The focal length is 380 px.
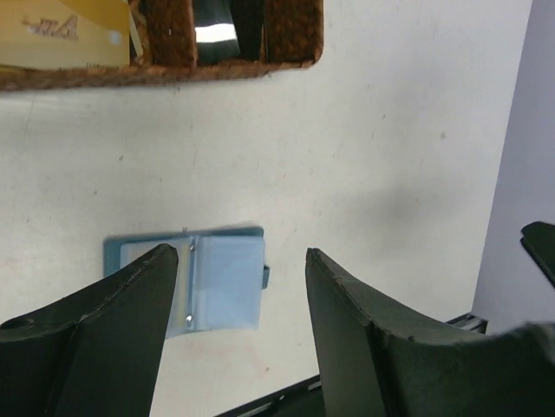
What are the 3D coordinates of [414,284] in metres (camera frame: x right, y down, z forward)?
(0.208, 0.116, 0.587)

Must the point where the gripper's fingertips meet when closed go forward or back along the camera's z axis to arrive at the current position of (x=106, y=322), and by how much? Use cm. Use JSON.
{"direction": "back", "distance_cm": 7.0}

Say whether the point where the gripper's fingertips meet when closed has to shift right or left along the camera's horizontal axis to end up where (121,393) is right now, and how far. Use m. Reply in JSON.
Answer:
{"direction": "left", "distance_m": 0.023}

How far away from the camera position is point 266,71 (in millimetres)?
277

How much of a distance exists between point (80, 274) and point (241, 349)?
0.199 meters

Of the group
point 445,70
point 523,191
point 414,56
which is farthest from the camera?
point 523,191

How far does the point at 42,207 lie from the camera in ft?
0.886

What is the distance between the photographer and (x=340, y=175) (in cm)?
44.7

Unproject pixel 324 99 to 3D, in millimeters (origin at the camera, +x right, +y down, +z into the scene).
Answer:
(50, -117, 408)

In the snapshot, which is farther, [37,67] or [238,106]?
[238,106]

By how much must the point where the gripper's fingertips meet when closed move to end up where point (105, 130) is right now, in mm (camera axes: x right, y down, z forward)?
(-120, -80, 137)

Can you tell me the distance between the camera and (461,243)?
2.117 ft

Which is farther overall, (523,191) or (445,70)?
(523,191)

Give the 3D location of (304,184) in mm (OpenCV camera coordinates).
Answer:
(29, -26, 417)

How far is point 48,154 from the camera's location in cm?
26.6

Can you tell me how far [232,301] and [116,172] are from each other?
164mm

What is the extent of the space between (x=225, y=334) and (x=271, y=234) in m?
0.117

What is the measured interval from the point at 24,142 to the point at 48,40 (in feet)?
0.237

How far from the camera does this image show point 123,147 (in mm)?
296

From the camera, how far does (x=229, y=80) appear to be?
338 millimetres

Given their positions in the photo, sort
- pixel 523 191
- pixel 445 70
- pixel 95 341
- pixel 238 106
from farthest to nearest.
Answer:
pixel 523 191, pixel 445 70, pixel 238 106, pixel 95 341

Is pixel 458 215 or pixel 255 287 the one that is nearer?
pixel 255 287

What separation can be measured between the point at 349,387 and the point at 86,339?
0.056 m

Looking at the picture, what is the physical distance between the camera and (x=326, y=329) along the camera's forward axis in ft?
0.357

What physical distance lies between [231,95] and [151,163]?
9.7cm

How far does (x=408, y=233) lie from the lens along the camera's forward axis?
0.550 metres

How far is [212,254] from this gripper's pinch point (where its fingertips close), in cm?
21.1
